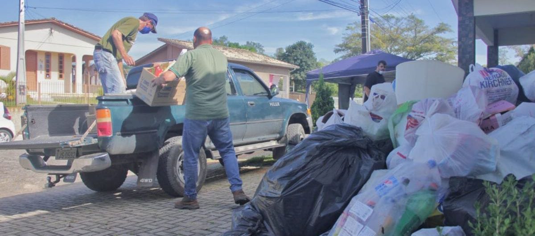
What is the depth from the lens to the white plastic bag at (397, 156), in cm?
293.9
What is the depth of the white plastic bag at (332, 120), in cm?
414.1
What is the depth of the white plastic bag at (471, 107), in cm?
292.8
